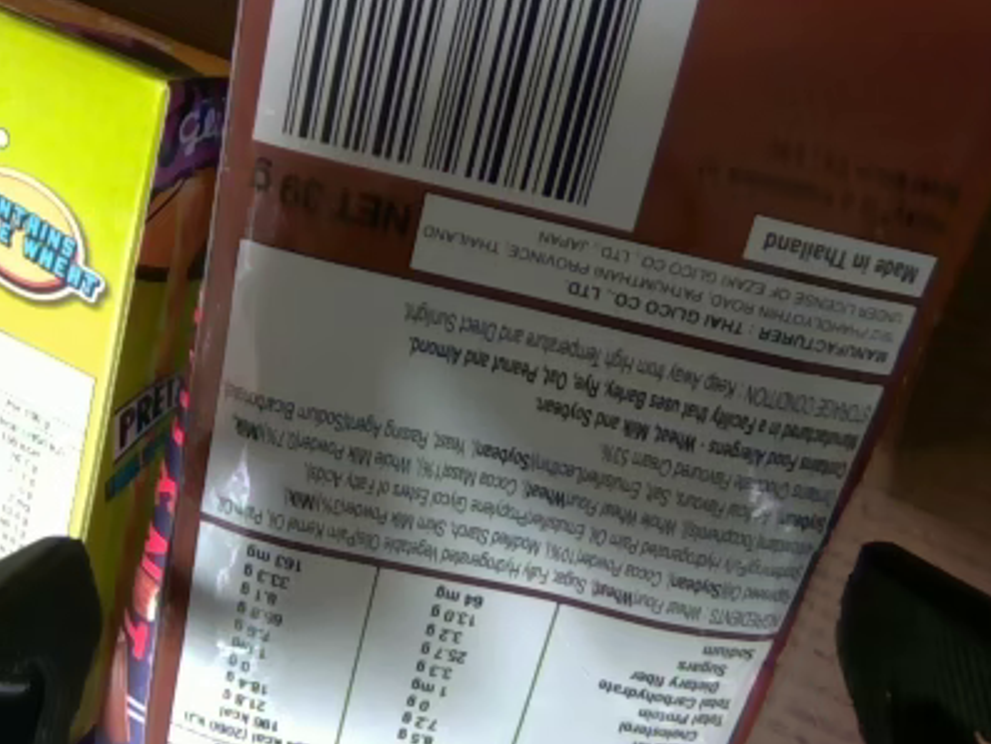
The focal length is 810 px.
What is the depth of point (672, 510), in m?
0.083
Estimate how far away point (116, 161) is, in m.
0.108
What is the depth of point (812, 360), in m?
0.077
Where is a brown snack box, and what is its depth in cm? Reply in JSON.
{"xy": [635, 98], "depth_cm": 7.1}
